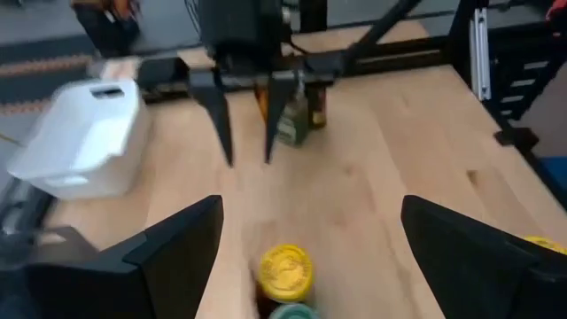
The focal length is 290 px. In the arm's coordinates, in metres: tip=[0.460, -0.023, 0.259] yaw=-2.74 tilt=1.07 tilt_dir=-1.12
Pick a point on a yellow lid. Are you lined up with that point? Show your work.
Yellow lid: pixel (286, 267)
Where the gripper would land, going straight down: below the picture
Offset right in the picture ≈ -0.022 m
Offset up in the picture ≈ 0.038 m
Picture right, in the arm's axes = (cos(yaw), sin(yaw)) = (cos(-2.74), sin(-2.74)) = (-0.920, -0.391)
Picture up, in the arm's axes = (-sin(yaw), cos(yaw)) = (0.391, -0.920)
Move = offset right × picture right + offset up × picture up = -0.022 × (-0.920, -0.391) + 0.038 × (0.391, -0.920) = (0.035, -0.026) m
Goal = tip + move = (0.460, -0.023) + (0.035, -0.026) = (0.495, -0.049) m
Length of the move = √(0.035² + (-0.026)²) = 0.044 m
Lined up (within 0.02 m)? 0.044 ≥ 0.02, so no
